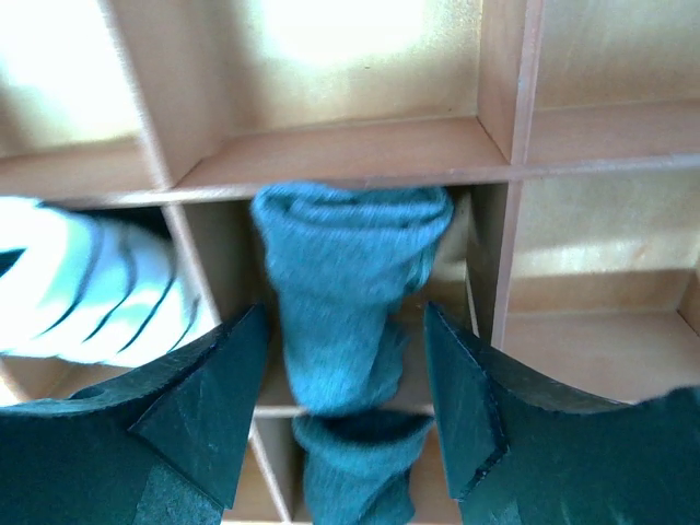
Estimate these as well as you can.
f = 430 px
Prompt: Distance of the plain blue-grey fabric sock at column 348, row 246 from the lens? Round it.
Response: 10 centimeters

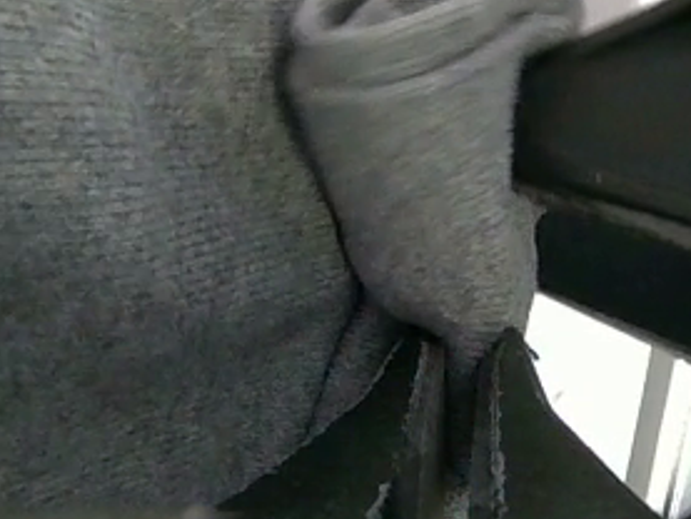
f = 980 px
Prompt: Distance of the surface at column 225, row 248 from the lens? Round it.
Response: 12 centimeters

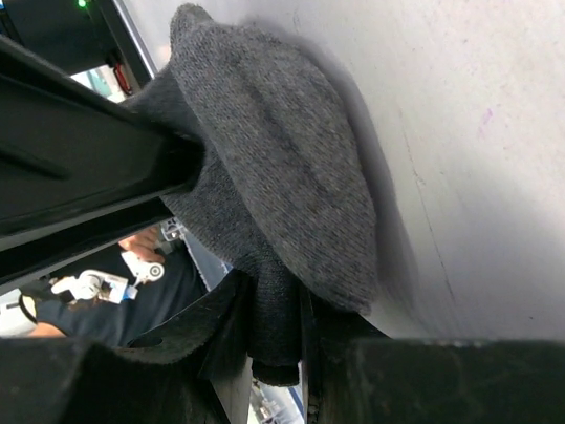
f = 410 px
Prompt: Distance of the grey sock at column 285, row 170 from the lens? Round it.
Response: 9 centimeters

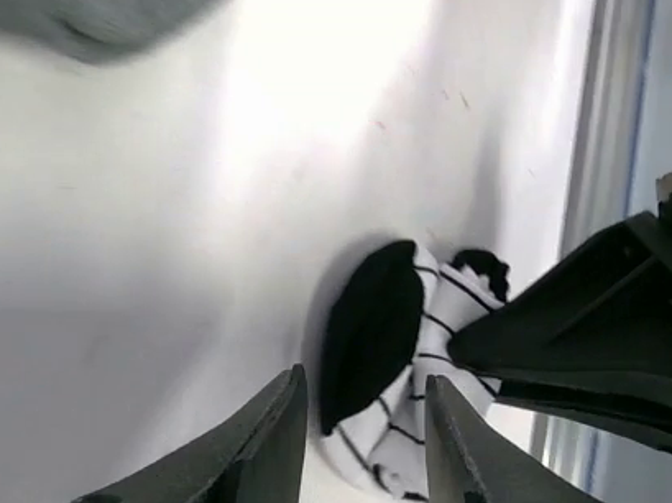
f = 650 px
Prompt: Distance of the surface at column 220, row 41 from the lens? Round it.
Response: 18 centimeters

